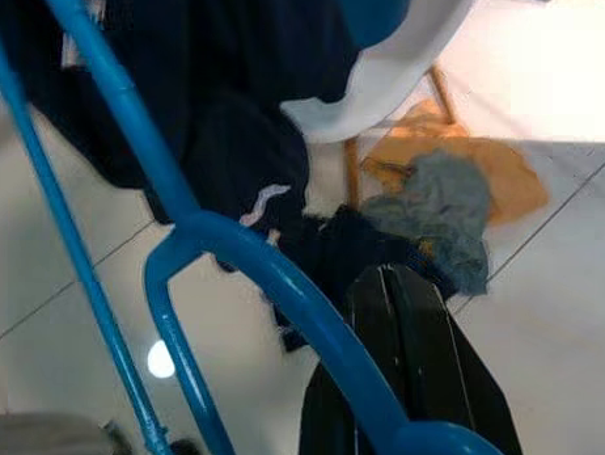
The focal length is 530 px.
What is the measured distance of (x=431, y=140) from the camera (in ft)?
3.196

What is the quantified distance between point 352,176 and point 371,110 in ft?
0.743

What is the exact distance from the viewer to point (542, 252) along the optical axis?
3.191ft

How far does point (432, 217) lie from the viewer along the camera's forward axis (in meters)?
0.901

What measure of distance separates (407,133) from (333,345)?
94.5 cm

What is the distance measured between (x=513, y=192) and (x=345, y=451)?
0.980 meters

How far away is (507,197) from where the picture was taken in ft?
3.150

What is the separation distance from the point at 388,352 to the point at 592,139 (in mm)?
1108

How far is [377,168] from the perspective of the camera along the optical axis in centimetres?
95.6

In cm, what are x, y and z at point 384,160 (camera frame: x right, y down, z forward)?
(14.9, -12.3, 95.5)

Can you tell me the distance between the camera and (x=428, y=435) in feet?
0.211

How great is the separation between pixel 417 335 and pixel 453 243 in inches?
33.18

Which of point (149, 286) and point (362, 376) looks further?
point (149, 286)

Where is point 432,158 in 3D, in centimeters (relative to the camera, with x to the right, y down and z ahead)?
(23.7, -12.7, 94.8)

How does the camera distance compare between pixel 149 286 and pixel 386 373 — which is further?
pixel 149 286

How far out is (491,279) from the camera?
948mm

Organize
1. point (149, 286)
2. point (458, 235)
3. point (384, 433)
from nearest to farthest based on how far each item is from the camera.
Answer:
point (384, 433) → point (149, 286) → point (458, 235)

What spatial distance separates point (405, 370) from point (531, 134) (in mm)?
1081

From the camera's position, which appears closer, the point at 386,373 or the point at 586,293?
the point at 386,373

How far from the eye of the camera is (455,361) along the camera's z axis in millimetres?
78

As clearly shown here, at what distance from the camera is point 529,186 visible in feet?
3.169

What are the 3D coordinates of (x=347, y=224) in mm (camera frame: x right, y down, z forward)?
(74, -5, 873)

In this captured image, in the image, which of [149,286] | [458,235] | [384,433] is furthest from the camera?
[458,235]
